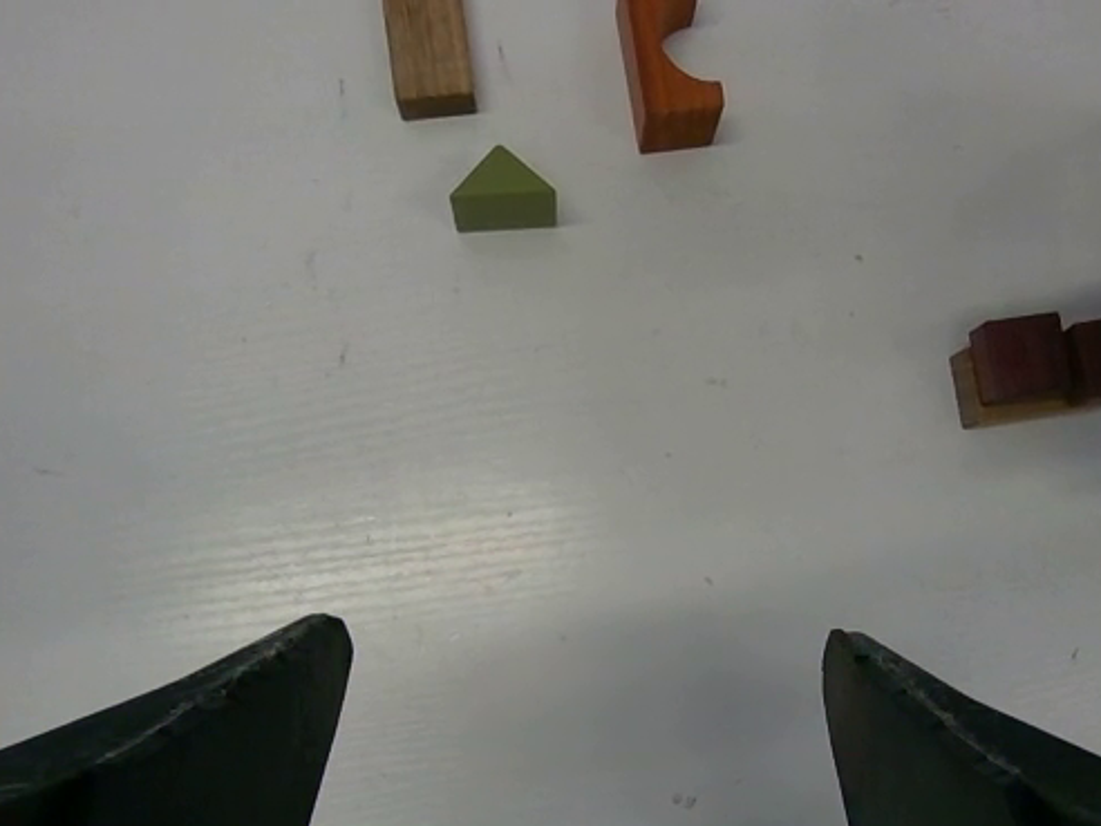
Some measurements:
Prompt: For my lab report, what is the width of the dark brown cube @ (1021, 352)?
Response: Best guess: 1.3 inches.

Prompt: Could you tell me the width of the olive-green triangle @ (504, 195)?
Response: 1.3 inches

